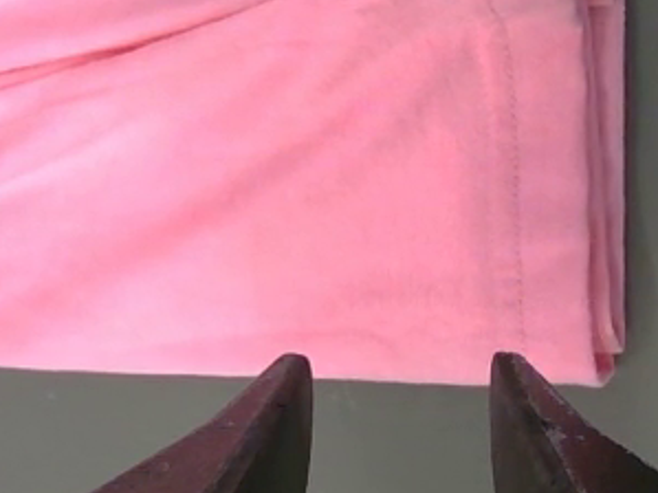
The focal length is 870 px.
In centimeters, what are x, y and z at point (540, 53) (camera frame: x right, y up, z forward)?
(4.6, 4.2, 18.4)

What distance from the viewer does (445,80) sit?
19.6 centimetres

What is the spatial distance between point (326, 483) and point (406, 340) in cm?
5.8

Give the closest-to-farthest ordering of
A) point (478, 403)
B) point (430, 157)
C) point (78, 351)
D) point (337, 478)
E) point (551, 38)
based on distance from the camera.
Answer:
1. point (551, 38)
2. point (430, 157)
3. point (478, 403)
4. point (337, 478)
5. point (78, 351)

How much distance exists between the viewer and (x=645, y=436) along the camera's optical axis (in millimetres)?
208

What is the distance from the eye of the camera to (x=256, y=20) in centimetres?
21.2

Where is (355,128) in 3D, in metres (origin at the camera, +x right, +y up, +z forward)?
(0.007, 0.029, 0.212)

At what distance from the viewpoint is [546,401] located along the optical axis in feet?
0.381

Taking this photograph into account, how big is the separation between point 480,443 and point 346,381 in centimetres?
4.1

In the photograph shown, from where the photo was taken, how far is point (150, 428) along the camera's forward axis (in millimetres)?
278

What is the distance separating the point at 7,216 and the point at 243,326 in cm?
8.4

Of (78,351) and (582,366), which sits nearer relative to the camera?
(582,366)

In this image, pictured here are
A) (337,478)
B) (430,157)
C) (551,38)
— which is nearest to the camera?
(551,38)

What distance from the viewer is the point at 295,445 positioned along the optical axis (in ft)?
0.417

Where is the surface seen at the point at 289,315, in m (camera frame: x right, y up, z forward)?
(-0.010, -0.019, 0.239)

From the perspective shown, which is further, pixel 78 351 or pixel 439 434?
pixel 78 351

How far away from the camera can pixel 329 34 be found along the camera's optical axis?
20.3 cm

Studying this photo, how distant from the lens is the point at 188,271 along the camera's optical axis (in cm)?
24.9

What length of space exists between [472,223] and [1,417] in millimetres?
188

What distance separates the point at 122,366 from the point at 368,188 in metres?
0.104

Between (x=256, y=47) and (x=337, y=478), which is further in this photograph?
(x=337, y=478)

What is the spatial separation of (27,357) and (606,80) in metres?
0.200

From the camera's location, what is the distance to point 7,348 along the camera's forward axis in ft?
0.950
